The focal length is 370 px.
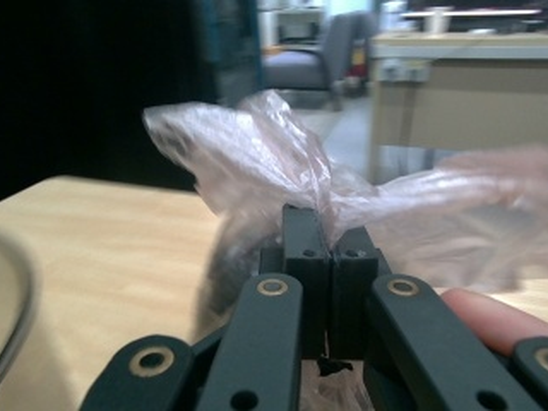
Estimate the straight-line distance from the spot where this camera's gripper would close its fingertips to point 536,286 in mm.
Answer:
312

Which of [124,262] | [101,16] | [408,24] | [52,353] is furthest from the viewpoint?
[408,24]

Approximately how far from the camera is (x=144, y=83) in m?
1.296

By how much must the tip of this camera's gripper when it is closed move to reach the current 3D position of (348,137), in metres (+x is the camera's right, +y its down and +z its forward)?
(0.488, -0.461, 2.364)

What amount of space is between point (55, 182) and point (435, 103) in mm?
1257

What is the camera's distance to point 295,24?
4117 millimetres

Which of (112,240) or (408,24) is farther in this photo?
(408,24)

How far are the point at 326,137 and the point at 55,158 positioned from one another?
1678 mm

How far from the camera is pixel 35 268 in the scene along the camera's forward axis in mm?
408

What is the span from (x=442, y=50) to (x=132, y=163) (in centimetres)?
120.2

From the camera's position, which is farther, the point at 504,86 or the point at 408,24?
the point at 408,24

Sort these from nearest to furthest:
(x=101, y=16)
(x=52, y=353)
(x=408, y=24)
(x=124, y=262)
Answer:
(x=52, y=353)
(x=124, y=262)
(x=101, y=16)
(x=408, y=24)

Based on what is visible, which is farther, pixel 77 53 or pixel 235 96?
pixel 235 96

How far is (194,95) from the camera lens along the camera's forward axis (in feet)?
4.319

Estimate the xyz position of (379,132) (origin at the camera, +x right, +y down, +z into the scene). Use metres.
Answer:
(0.421, -0.290, 1.471)

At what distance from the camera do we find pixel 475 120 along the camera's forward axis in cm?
134.8

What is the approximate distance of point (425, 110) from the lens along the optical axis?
137.8 centimetres

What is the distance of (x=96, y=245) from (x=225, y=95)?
4.092 feet

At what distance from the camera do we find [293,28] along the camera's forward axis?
4141 millimetres

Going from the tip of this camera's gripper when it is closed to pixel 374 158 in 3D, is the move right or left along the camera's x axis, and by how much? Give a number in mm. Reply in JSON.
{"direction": "right", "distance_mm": 418}

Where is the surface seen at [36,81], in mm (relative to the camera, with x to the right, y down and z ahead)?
(-744, -390, 1181)

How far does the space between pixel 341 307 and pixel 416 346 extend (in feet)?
0.085

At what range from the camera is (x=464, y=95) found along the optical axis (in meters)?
1.318

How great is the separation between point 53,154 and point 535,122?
5.527 feet

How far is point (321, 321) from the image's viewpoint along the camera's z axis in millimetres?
84

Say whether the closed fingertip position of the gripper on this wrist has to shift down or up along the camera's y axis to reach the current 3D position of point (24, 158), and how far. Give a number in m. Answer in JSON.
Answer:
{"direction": "up", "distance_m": 0.155}

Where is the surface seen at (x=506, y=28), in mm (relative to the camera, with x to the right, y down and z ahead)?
(879, -671, 1373)
